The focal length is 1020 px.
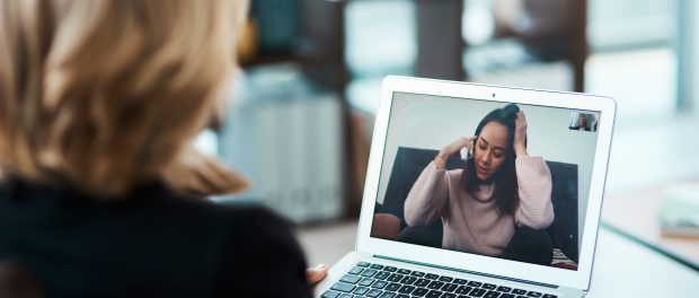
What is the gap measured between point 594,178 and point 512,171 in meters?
0.11

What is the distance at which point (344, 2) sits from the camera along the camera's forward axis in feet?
10.5

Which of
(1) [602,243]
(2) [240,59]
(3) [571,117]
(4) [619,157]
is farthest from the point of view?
(4) [619,157]

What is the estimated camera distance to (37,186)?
38.7 inches

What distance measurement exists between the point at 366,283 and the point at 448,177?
7.5 inches

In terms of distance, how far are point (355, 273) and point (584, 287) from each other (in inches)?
12.6

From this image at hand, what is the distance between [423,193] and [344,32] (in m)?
1.81

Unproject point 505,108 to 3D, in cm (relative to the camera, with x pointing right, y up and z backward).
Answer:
(22, 6, -145)

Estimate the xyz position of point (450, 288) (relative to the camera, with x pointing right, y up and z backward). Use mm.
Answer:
(140, -193, -1417)

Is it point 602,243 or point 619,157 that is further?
point 619,157

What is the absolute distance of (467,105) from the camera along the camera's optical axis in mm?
1479

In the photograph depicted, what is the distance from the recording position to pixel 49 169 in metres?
0.96

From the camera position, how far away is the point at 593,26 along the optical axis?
14.3 feet

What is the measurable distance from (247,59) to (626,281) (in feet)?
6.02

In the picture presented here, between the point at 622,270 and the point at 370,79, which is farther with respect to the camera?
the point at 370,79

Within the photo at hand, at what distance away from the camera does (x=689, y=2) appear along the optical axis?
171 inches

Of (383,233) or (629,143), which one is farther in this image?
(629,143)

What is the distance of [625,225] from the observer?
1.83 m

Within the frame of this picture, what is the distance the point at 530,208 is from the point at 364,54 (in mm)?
2355

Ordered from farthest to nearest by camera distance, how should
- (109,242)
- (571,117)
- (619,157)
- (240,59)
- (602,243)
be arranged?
(619,157), (240,59), (602,243), (571,117), (109,242)

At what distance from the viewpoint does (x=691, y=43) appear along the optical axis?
4.38 metres

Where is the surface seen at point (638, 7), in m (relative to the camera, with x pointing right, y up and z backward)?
(1.25, 0.61, -4.42)

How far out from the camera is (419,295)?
140 centimetres
